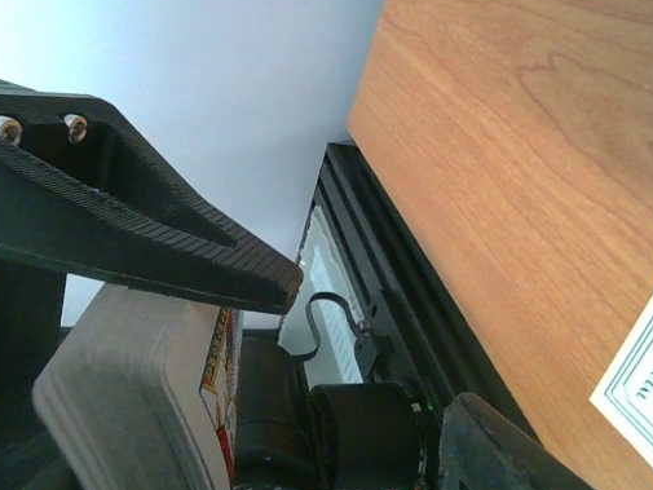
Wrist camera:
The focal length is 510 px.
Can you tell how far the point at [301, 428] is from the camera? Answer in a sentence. From where the picture was taken, the point at [301, 428] is about 26.2 centimeters away.
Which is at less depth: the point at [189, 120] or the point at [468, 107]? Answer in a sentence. Of the two, the point at [189, 120] and the point at [468, 107], the one nearest the camera is the point at [468, 107].
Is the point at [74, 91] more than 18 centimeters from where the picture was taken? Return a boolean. true
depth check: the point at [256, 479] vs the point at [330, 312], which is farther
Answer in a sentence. Out of the point at [256, 479] and the point at [330, 312], the one further from the camera is the point at [330, 312].
